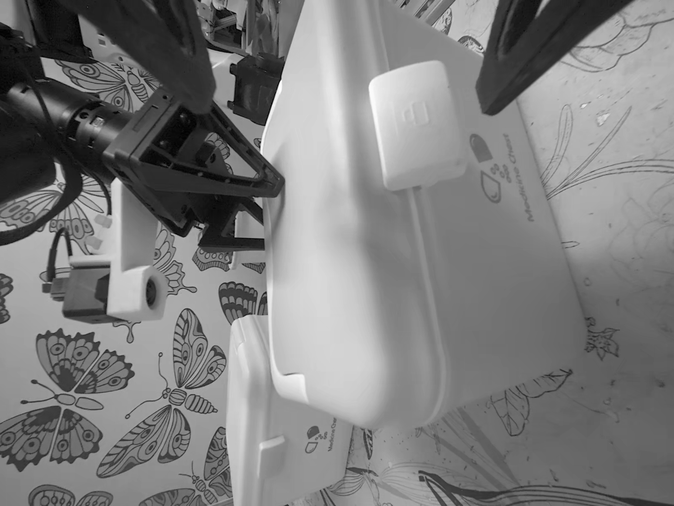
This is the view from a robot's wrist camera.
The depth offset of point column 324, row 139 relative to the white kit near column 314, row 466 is -250 mm.
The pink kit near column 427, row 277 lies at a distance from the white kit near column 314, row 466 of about 386 mm.
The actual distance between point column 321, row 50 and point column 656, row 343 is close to 214 mm.
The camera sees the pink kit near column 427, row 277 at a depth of 102 mm.
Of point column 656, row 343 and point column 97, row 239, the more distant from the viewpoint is point column 97, row 239.
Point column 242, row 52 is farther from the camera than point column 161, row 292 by 216 mm.
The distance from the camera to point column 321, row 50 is 134 mm.
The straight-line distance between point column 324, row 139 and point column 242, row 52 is 399 mm.
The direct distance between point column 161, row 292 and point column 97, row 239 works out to 50 mm.
